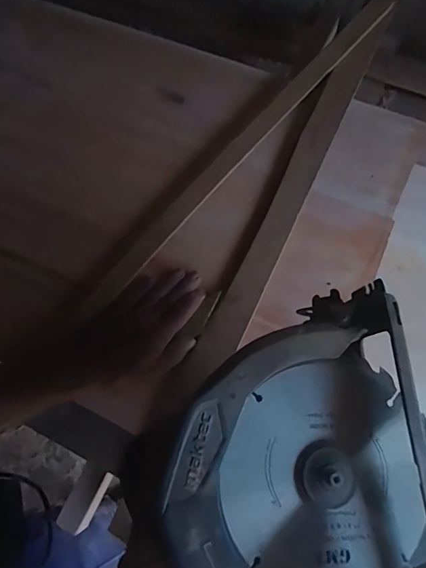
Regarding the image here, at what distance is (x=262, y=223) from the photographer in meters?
0.536

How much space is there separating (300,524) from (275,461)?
0.043 m

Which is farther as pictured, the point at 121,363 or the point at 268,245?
the point at 268,245

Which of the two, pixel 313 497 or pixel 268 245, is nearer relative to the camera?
pixel 313 497

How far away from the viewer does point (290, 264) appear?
1.851 ft

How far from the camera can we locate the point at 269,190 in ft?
1.813

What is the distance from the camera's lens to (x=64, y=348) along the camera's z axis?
494mm

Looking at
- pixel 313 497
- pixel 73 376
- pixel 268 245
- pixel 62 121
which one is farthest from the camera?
pixel 62 121

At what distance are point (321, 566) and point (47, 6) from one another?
2.636 ft

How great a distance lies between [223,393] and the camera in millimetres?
284

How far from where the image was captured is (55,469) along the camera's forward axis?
1258 mm

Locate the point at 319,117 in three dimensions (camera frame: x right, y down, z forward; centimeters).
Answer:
(14.3, -22.2, 56.5)

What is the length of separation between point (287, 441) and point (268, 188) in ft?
1.145

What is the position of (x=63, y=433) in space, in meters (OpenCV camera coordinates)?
(-0.180, 0.181, 0.518)

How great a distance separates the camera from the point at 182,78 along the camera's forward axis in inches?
24.30

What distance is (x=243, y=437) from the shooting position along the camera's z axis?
0.951ft

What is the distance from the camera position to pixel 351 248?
0.538m

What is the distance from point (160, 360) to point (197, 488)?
0.780 ft

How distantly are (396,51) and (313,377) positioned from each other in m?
0.678

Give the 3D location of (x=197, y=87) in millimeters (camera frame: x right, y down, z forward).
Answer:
(-22, -283, 614)

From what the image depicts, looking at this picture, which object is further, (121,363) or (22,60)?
(22,60)

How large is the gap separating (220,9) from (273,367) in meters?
0.814

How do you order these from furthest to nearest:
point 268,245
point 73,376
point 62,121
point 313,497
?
point 62,121, point 268,245, point 73,376, point 313,497
